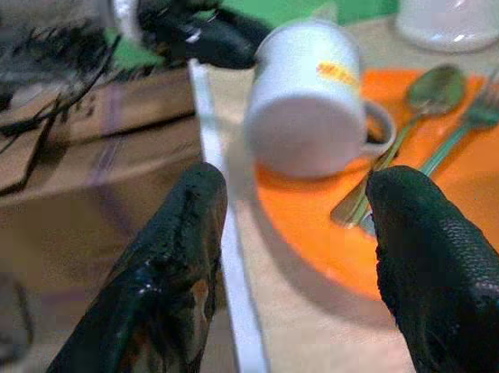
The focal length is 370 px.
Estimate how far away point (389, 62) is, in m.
0.374
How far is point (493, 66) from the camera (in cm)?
33.9
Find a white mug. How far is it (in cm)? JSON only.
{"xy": [307, 113], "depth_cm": 21.9}
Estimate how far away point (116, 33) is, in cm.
29.8
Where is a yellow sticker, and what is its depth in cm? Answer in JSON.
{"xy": [329, 70], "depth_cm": 22.5}
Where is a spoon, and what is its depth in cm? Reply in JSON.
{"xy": [438, 91], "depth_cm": 29.3}
